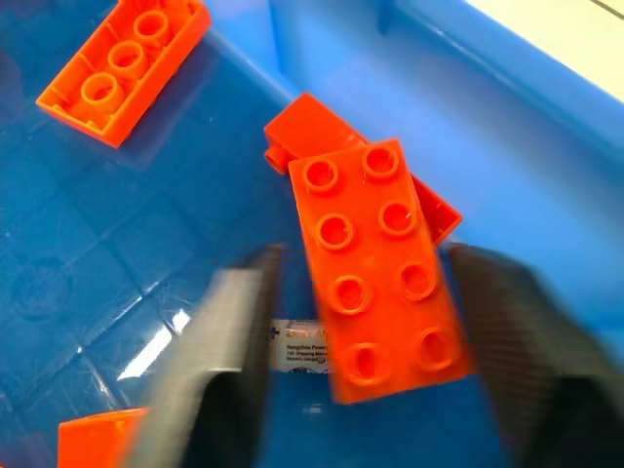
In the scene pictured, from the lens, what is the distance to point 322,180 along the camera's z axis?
0.103 m

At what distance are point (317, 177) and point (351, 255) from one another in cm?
2.4

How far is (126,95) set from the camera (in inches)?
5.15

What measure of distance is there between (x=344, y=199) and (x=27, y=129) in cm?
12.5

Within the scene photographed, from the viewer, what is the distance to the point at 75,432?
0.299 feet

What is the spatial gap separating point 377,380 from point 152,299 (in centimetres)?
7.2

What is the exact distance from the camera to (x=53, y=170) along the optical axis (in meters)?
0.135

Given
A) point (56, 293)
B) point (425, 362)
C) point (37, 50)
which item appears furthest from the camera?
point (37, 50)

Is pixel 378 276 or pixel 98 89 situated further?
pixel 98 89

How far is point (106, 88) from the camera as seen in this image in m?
0.131

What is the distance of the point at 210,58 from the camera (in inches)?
5.65

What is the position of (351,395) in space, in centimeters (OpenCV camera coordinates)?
(1.0, 3.5, 8.3)

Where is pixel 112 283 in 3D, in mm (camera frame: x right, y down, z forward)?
(-61, 16, 119)

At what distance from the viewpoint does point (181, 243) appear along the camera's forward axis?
0.122m

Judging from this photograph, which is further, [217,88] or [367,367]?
[217,88]

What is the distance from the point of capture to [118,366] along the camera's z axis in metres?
0.111

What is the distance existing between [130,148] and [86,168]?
0.017 m

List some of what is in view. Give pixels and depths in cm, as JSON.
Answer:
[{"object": "long orange brick", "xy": [374, 269], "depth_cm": 9.3}]
